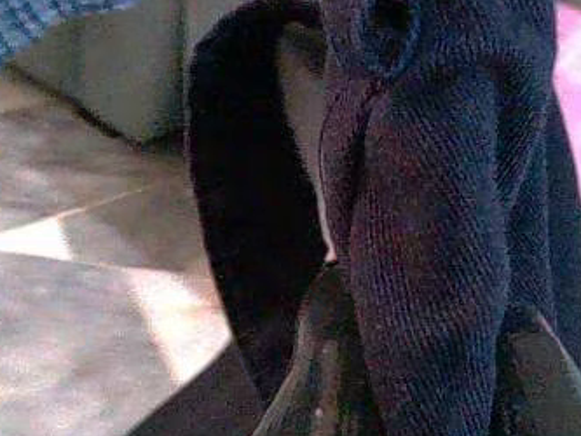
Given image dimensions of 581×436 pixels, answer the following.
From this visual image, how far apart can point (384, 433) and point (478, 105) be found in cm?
3.2

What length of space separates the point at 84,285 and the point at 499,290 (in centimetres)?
103.0

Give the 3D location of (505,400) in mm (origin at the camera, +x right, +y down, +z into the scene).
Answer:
(20, 17, 62)

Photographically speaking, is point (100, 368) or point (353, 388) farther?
point (100, 368)

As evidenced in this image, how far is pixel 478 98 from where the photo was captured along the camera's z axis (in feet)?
0.22

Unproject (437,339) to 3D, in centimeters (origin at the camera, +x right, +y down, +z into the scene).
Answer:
(1.3, 1.1, 6.0)

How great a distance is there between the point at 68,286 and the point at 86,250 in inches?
3.11

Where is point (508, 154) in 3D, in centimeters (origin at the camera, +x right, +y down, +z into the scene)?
(2.3, -0.7, 7.2)

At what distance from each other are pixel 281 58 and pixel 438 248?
0.09 metres

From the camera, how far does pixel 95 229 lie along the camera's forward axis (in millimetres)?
1134

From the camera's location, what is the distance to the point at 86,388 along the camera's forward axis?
90.9cm

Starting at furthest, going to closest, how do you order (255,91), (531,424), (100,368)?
(100,368) → (255,91) → (531,424)

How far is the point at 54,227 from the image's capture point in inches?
44.15

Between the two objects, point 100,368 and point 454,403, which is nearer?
point 454,403

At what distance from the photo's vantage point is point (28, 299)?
100.4 cm

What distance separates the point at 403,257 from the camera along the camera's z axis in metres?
0.06

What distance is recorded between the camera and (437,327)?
2.39 inches

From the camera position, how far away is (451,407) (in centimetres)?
5.9

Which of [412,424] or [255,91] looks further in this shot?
[255,91]

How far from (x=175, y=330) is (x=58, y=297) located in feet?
0.55

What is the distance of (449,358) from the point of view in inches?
2.37

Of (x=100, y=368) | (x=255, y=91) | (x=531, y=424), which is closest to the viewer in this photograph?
(x=531, y=424)
